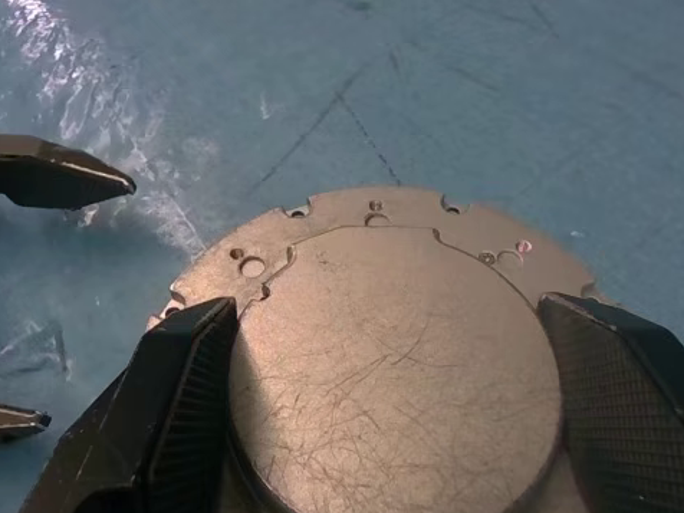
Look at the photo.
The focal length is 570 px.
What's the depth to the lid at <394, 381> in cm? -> 9.3 centimeters.
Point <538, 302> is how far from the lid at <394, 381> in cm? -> 3.2 centimeters.
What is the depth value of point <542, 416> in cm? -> 8.9 centimeters.
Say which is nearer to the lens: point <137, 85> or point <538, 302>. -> Point <538, 302>.
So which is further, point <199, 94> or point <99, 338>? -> Point <199, 94>.
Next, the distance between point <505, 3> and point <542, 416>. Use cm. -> 18.8 centimeters.
